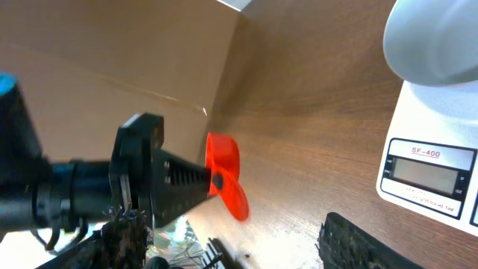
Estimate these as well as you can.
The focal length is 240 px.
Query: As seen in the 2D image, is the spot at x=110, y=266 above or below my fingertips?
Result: Below.
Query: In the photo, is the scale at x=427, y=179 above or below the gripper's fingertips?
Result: Above.
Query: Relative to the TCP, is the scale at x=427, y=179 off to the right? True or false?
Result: True.
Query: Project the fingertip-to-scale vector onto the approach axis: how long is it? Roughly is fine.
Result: 10cm.
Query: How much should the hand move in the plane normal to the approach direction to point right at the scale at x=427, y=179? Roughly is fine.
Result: Right: 16cm, down: 5cm.
